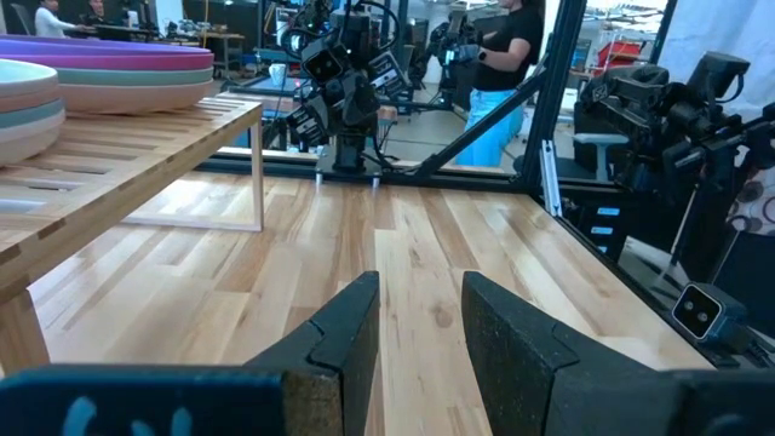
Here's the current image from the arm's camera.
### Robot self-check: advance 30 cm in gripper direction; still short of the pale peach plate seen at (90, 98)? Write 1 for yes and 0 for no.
0

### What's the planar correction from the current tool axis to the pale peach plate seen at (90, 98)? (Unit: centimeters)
24.6 to the left / 4.2 up

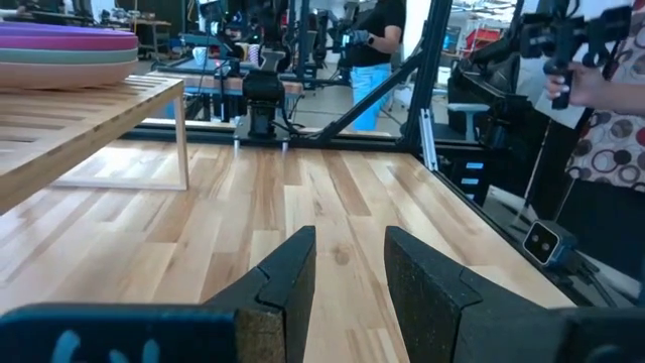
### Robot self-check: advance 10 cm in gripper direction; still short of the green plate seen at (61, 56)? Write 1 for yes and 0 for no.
1

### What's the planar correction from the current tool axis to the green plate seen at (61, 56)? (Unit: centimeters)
25.0 to the left / 6.4 up

